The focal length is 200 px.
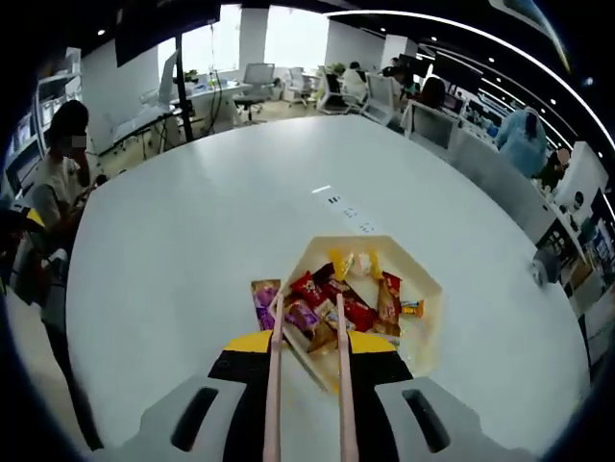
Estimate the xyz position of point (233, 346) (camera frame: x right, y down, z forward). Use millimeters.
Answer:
(-35, 49, 77)

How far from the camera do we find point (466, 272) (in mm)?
289

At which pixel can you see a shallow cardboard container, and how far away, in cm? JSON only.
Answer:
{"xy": [428, 289], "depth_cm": 24.0}

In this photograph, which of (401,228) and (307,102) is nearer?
(401,228)

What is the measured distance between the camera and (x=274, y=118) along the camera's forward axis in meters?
2.882

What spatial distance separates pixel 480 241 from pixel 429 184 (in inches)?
8.31

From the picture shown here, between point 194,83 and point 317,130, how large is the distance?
1955 mm

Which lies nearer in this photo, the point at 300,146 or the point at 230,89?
the point at 300,146

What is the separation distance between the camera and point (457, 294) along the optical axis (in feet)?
0.850

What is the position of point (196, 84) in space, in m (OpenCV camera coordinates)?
(-1.239, -1.657, 1.457)

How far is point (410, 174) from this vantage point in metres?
0.492

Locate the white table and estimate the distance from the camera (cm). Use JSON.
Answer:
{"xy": [211, 221], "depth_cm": 30.9}

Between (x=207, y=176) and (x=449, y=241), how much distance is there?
0.530 m

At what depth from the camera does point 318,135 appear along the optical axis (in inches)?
23.33

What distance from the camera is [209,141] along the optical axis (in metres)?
0.528

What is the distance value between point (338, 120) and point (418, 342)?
82.2 cm

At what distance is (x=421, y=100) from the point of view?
1.227 meters

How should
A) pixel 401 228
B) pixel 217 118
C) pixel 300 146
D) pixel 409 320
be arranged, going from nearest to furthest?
pixel 409 320, pixel 401 228, pixel 300 146, pixel 217 118

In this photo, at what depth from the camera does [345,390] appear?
6.0cm
